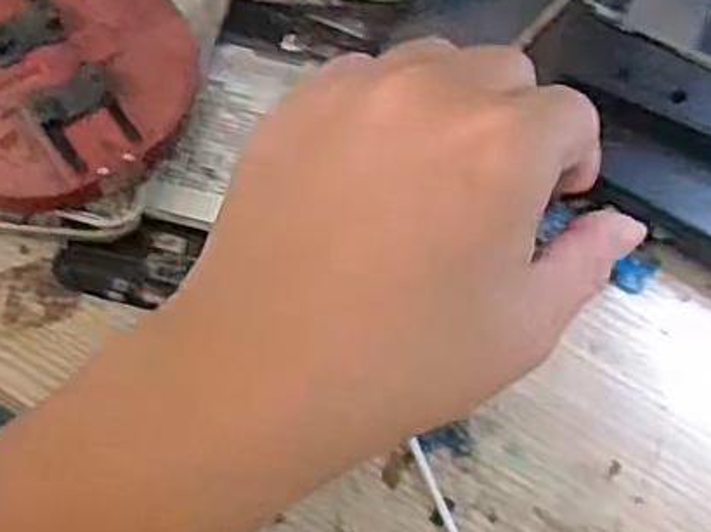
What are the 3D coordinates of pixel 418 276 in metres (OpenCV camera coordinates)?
(0.015, 0.002, 0.229)

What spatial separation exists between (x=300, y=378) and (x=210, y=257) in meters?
0.046

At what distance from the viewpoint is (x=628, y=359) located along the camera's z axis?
327 mm

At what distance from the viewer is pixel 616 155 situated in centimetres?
33.4

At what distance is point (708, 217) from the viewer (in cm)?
32.9

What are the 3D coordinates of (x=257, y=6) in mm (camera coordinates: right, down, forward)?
(-36, -96, 351)

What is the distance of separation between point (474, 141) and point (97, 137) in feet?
0.439

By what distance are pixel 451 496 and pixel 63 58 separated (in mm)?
191

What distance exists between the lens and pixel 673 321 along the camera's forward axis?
335 mm

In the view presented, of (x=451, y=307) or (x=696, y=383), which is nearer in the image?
(x=451, y=307)

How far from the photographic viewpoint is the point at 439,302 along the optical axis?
0.232 meters

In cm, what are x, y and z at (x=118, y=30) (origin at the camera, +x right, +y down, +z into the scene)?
(-8.1, -8.1, 32.5)

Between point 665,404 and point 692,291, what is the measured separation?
4.3 centimetres

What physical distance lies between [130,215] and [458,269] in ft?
0.439

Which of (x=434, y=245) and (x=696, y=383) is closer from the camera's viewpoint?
(x=434, y=245)

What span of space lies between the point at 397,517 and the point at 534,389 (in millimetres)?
62

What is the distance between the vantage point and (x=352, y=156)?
0.231m

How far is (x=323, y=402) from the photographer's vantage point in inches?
8.95

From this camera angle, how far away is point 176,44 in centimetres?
32.6

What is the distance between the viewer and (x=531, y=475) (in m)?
0.309

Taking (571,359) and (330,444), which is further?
(571,359)
